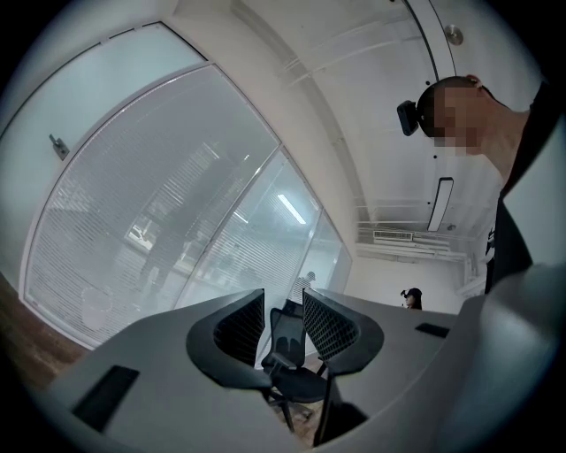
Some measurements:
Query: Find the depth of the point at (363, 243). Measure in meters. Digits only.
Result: 2.962
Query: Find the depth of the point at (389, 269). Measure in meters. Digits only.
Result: 2.658
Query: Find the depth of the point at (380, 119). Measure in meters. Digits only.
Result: 1.254
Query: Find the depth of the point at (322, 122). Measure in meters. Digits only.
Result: 1.716
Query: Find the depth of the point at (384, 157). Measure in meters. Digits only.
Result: 1.648
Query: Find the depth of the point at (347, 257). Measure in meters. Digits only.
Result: 2.632
